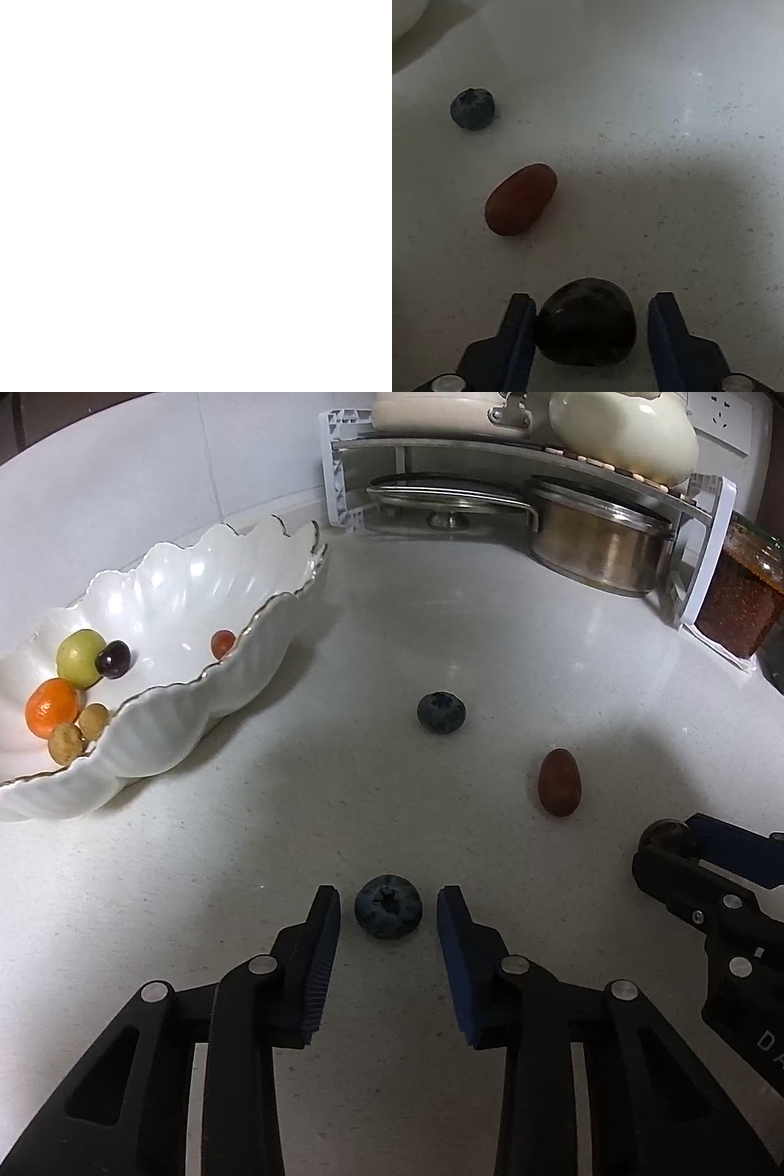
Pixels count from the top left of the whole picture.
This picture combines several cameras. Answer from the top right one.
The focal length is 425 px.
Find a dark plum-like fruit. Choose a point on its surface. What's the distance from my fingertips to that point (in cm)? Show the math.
Where the fingertips would meet: at (596, 308), depth ≈ 12.9 cm
Dark plum-like fruit: at (584, 322), depth ≈ 11.4 cm
Ahead = object depth - fingertip depth = 11.4 - 12.9 = -1.5 cm
Right of the fingertips ≈ -0.3 cm
Down from the fingertips ≈ 0.0 cm
Total distance = √(ahead² + right² + down²) = √((-1.5)² + (-0.3)² + 0.0²) = 1.5 cm
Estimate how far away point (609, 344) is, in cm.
11.5
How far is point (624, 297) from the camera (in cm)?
12.3
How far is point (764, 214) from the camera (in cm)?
15.4
